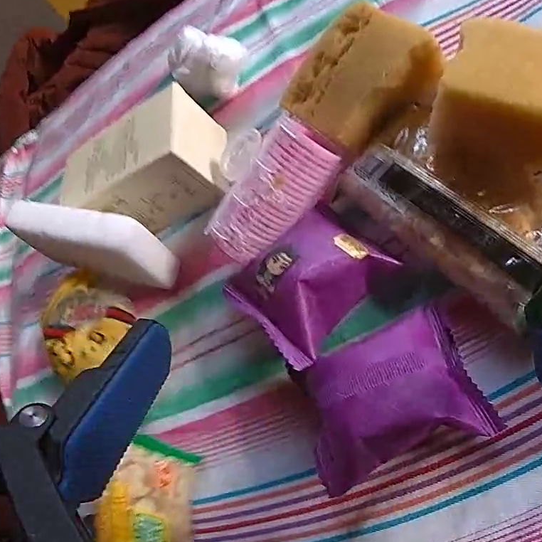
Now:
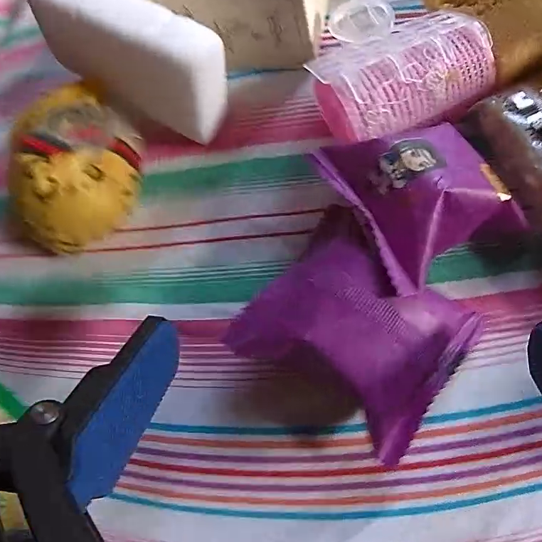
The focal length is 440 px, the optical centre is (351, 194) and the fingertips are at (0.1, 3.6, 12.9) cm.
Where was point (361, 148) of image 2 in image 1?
[246, 269]
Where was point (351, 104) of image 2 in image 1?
[223, 242]
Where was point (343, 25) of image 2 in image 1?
[227, 162]
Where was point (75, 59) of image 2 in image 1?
[63, 259]
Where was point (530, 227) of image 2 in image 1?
[410, 267]
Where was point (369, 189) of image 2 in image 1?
[260, 297]
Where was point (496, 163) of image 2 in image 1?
[370, 223]
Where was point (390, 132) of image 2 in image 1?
[264, 247]
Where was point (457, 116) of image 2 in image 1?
[327, 198]
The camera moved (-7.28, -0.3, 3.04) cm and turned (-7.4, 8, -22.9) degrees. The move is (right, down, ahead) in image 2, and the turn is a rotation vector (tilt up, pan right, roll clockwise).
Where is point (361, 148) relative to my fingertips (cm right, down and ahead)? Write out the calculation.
In image 1: (246, 269)
Lens distortion: small
Without the rotation = (246, 269) rotated by (7.4, -8, 22.9) degrees = (170, 154)
Shift in x = 170 − 361 = -191 px
Pixels from centre = 170 − 351 = -181 px
Depth = (focal length × move right − pixels from centre × move ahead) ÷ shift = (440 × (-7.28) − (-181) × 3.04) ÷ (-191) = (-3203.2 − (-550.24)) ÷ (-191) = -2652.96 ÷ (-191) = 13.9 cm
Right of the camera = (x − centre x) × depth ÷ focal length = (361 − 351) × 13.9 ÷ 440 = 0.3 cm
Down from the camera = (y − centre y) × depth ÷ focal length = (148 − 194) × 13.9 ÷ 440 = -1.5 cm
Offset = (right, down, depth) − fingertips = (0.3, -1.5, 13.9) − (0.1, 3.6, 12.9) = (0.2, -5.1, 1.0) cm
Between the fingers? no
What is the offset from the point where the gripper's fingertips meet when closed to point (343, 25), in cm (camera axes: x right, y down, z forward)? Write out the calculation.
In image 1: (227, 162)
Lens distortion: small
Without the rotation = (227, 162) rotated by (7.4, -8, 22.9) degrees = (191, 40)
Shift in x = 191 − 343 = -152 px
Pixels from centre = 191 − 351 = -160 px
Depth = (focal length × move right − pixels from centre × move ahead) ÷ shift = (440 × (-7.28) − (-160) × 3.04) ÷ (-152) = (-3203.2 − (-486.4)) ÷ (-152) = -2716.8 ÷ (-152) = 17.9 cm
Right of the camera ≈ -0.3 cm
Down from the camera ≈ -7.2 cm
Offset = (right, down, depth) − fingertips = (-0.3, -7.2, 17.9) − (0.1, 3.6, 12.9) = (-0.4, -10.8, 5.0) cm
Between the fingers? no
